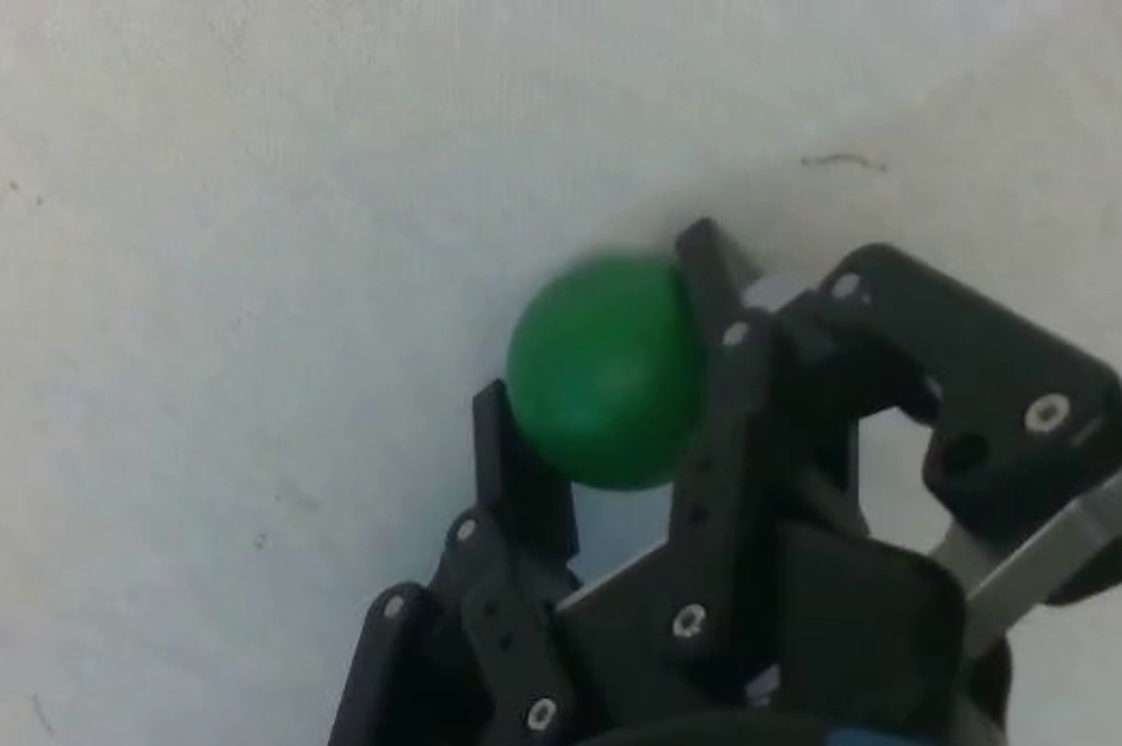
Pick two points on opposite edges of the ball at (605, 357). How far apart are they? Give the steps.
Real size ≈ 4.4 cm
Edge pixels: (605, 255), (605, 488)
Apparent size = 488 − 255 = 233 px
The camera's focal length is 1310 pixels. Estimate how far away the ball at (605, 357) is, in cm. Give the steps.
Distance = focal length × real size ÷ apparent size = 1310 × 4.4 ÷ 233 = 24.7 cm
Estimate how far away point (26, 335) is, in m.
0.263
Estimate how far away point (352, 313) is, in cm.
26.1
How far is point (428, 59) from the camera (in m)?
0.230
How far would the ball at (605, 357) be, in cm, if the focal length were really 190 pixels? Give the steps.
Distance = focal length × real size ÷ apparent size = 190 × 4.4 ÷ 233 = 3.6 cm
